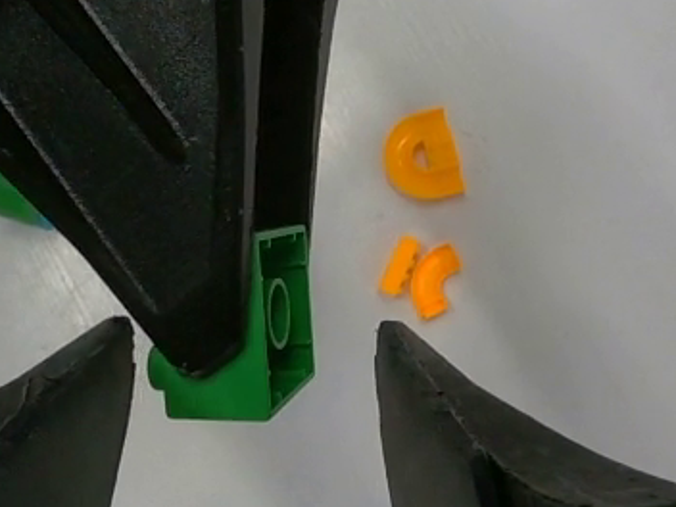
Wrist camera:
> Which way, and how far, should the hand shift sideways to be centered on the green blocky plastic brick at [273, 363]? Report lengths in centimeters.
0.4 to the right
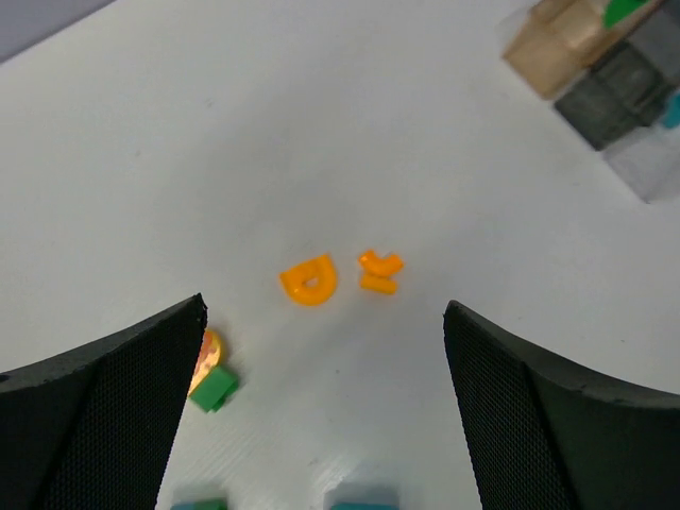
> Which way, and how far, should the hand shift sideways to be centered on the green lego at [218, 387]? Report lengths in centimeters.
8.9 to the left
